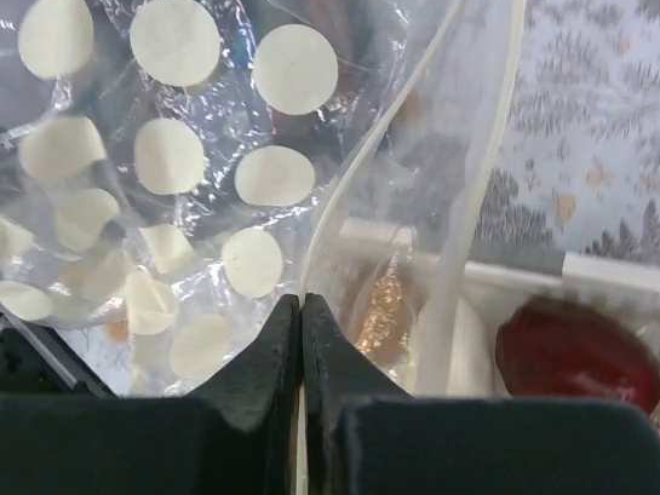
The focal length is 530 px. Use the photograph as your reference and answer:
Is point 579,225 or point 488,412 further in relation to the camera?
point 579,225

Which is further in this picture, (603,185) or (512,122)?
(512,122)

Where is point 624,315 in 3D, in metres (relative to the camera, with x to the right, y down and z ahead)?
(0.155, 0.036, 0.282)

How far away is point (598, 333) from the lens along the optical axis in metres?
0.275

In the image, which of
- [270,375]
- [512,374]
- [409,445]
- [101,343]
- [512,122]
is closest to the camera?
[409,445]

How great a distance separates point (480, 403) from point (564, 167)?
367mm

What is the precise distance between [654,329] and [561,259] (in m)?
0.060

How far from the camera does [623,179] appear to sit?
34.6 cm

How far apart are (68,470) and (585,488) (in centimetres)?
3.0

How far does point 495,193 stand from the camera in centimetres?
37.7

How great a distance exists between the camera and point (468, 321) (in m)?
0.329

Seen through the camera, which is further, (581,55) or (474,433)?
(581,55)

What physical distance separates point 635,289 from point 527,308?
62 mm

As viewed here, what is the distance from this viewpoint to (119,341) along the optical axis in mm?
491

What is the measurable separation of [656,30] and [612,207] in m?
0.126

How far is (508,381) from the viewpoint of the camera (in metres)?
0.301

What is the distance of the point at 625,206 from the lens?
0.342m

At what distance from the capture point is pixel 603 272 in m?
0.262

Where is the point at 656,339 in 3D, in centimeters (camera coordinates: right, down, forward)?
(16.7, 4.7, 27.5)

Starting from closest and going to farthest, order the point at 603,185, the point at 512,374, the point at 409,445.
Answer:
1. the point at 409,445
2. the point at 512,374
3. the point at 603,185

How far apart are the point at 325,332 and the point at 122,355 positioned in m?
0.432

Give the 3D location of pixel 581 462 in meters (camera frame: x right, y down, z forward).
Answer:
(0.015, 0.013, 0.032)

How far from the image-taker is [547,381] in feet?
0.898
